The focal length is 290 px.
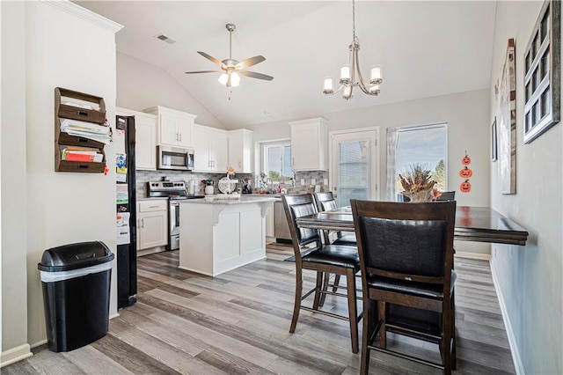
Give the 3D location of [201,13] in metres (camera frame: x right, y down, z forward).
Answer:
(-1.06, -2.28, 3.83)

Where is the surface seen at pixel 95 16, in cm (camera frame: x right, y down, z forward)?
(-143, -132, 225)

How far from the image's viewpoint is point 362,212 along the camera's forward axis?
4.94 feet

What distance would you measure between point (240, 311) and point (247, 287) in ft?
1.94

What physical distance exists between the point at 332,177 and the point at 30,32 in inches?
176

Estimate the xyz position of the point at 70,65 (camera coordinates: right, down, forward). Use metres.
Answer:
(-1.56, -0.90, 2.16)

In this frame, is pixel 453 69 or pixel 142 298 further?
pixel 453 69

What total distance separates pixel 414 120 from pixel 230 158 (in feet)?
12.5

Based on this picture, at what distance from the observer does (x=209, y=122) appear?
21.4ft

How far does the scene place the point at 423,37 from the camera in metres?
3.67

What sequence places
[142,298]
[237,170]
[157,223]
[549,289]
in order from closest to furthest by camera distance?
[549,289] < [142,298] < [157,223] < [237,170]

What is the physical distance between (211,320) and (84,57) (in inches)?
89.4

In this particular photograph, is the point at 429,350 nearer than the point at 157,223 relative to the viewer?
Yes

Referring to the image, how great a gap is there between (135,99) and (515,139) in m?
5.37

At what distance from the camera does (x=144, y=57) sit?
517cm

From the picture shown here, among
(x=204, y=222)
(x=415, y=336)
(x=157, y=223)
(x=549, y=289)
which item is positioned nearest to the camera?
(x=549, y=289)

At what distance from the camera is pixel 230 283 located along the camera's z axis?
323 cm

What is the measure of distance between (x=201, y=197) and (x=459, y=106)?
181 inches

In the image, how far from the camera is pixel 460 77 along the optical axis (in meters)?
4.11

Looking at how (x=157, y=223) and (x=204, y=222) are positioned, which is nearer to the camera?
(x=204, y=222)

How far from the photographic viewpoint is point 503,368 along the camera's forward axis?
171 centimetres

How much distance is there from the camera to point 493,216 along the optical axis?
7.10 ft

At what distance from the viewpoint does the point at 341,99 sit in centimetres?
513
